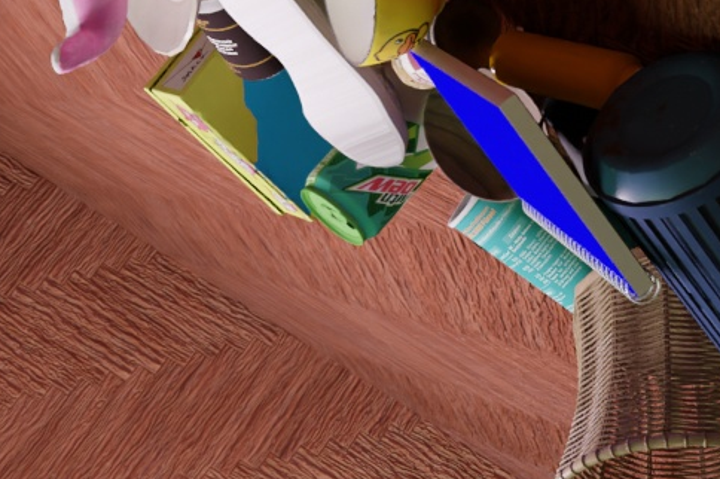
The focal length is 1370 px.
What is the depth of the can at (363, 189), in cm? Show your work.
Edges: (422, 123), (327, 228)
Real span ~ 13.0 cm
Span in the image = sqrt((422 - 327)**2 + (228 - 123)**2) = 142 px
Depth = focal length * real span / span in the image = 1370 * 13.0 / 142 = 125.4 cm
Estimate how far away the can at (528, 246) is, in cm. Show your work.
Edges: (463, 197), (580, 284)
Real span ~ 13.0 cm
Span in the image = sqrt((580 - 463)**2 + (284 - 197)**2) = 146 px
Depth = focal length * real span / span in the image = 1370 * 13.0 / 146 = 122.0 cm
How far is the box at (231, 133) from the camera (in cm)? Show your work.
Edges: (155, 75), (311, 218)
Real span ~ 22.4 cm
Span in the image = sqrt((311 - 155)**2 + (218 - 75)**2) = 212 px
Depth = focal length * real span / span in the image = 1370 * 22.4 / 212 = 144.8 cm
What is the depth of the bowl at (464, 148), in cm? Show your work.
Edges: (428, 98), (508, 202)
Real span ~ 10.9 cm
Span in the image = sqrt((508 - 428)**2 + (202 - 98)**2) = 131 px
Depth = focal length * real span / span in the image = 1370 * 10.9 / 131 = 114.0 cm
